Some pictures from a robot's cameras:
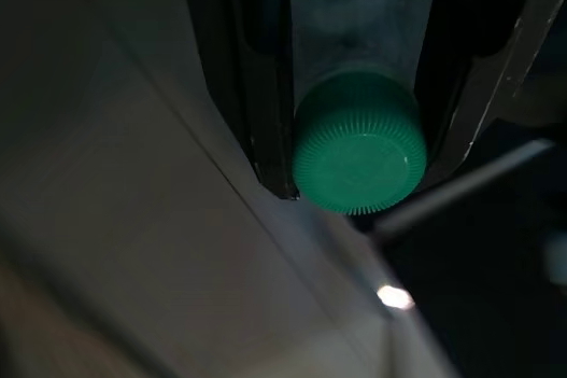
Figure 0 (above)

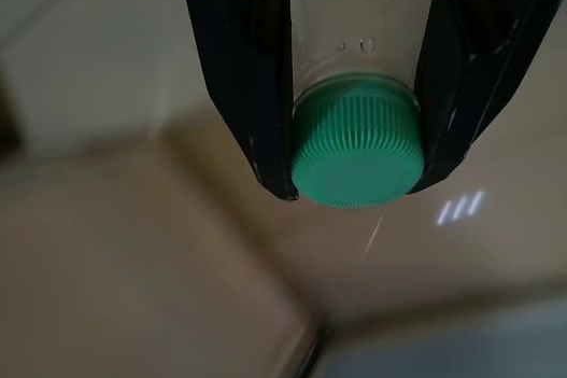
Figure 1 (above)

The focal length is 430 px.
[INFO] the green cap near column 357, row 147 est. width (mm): 25
